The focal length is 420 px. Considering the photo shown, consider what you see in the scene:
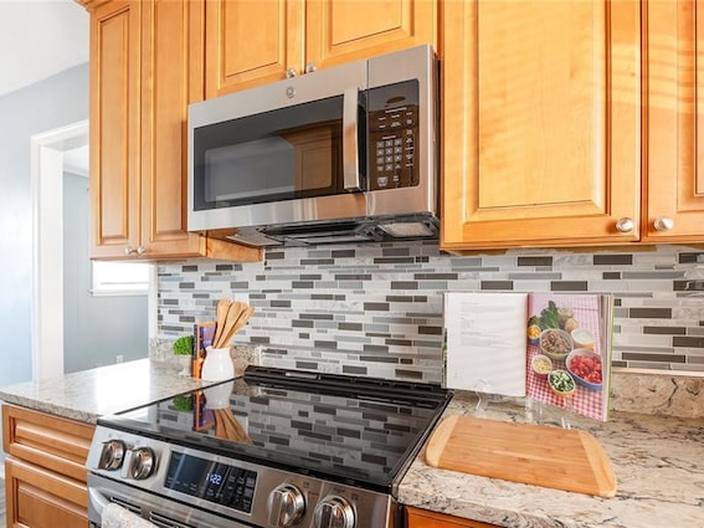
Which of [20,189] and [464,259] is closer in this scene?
[464,259]

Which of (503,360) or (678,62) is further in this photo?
(503,360)

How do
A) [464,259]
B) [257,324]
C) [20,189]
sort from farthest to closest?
[20,189] > [257,324] > [464,259]

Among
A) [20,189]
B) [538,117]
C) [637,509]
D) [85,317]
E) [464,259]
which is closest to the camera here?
[637,509]

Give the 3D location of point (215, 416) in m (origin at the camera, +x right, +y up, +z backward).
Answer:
(-0.38, -0.42, -1.16)

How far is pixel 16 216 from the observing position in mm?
2790

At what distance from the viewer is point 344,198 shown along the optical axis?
44.1 inches

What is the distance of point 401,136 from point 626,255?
28.5 inches

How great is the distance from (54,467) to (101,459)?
0.36 meters

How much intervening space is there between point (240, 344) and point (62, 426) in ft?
2.09

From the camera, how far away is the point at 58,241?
273 cm

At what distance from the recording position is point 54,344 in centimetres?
266

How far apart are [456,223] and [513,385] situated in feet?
1.58

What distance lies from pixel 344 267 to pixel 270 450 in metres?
0.76

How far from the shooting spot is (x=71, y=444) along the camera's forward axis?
1249 millimetres

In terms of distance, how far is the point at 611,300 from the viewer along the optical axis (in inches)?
41.0

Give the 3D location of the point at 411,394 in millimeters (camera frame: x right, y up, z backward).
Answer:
(192, -422, -1371)

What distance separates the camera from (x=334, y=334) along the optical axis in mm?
1568

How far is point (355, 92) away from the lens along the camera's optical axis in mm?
1097

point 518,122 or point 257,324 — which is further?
point 257,324

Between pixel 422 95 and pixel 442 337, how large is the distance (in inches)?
27.4

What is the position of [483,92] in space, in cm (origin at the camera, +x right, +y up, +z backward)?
(33, 43, -106)

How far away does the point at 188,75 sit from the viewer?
1.47 meters
